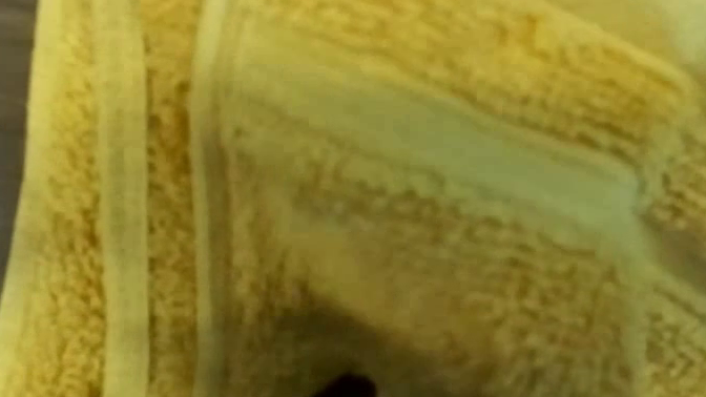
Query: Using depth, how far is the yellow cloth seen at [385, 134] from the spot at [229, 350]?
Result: About 0.045 m
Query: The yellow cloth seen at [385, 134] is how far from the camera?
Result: About 0.124 m
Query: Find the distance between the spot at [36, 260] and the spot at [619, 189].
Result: About 0.096 m
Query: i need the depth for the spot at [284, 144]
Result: About 0.125 m
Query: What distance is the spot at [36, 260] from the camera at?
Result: About 0.131 m
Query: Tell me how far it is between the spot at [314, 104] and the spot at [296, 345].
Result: About 0.041 m
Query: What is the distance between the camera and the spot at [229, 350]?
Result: About 0.133 m
